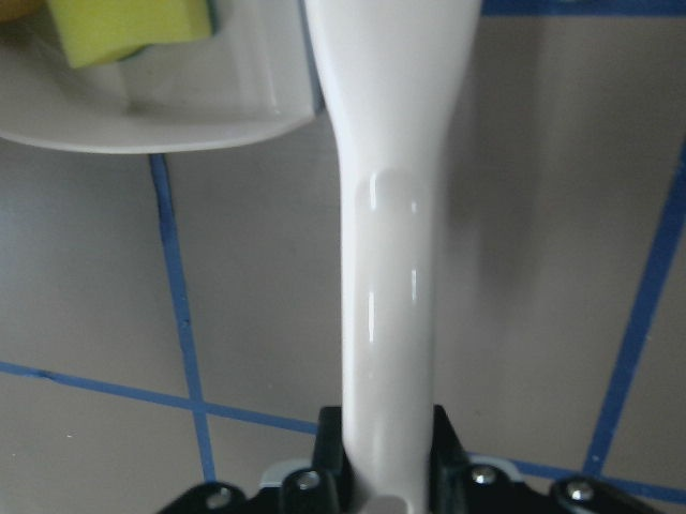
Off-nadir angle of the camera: 30 deg
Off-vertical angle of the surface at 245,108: 88 deg
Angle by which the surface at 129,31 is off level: 5 deg
